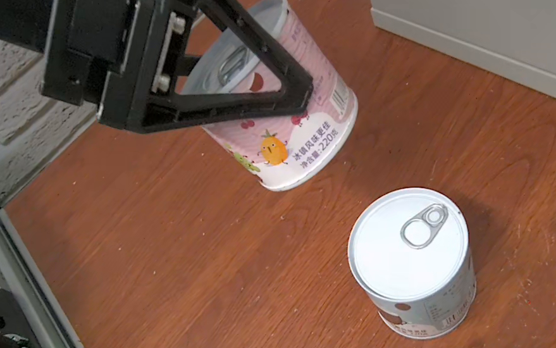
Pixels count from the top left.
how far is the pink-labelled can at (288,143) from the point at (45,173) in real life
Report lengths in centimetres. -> 48.0 centimeters
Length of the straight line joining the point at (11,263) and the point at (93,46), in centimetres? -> 43.5 centimeters
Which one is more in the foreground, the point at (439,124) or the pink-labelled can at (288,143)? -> The pink-labelled can at (288,143)
